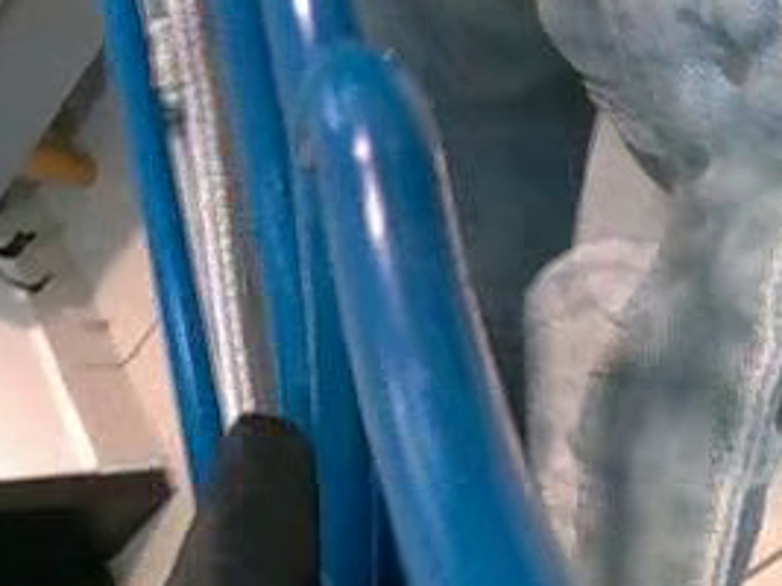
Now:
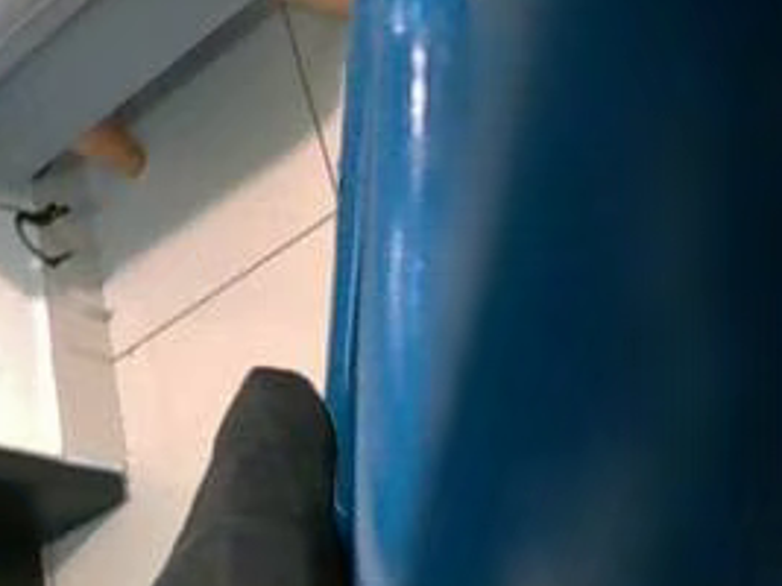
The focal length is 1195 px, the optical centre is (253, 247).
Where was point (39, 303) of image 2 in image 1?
[35, 331]
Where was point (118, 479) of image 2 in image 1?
[159, 475]
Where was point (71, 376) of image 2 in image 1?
[86, 391]
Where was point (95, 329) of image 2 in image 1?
[96, 341]
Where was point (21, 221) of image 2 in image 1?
out of view
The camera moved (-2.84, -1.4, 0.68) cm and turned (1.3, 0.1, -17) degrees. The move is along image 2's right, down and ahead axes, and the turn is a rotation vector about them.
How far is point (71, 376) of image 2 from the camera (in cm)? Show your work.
Same point in image 1: (86, 391)
Lens distortion: small
With the camera's turn undone = (86, 391) rotated by (-1.3, -0.1, 17) degrees = (45, 363)
Parallax in x = 45 - 71 = -26 px
Pixels from centre = 45 - 253 = -208 px
Depth = (focal length · move right - pixels from centre · move ahead) / parallax = (1195 · (-2.84) - (-208) · 0.68) / (-26) = (-3393.8 - (-141.44)) / (-26) = -3252.36 / (-26) = 125.1 cm
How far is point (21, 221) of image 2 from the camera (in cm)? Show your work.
Same point in image 1: out of view, so can't triangulate
Depth by eye ≈ 122.7 cm
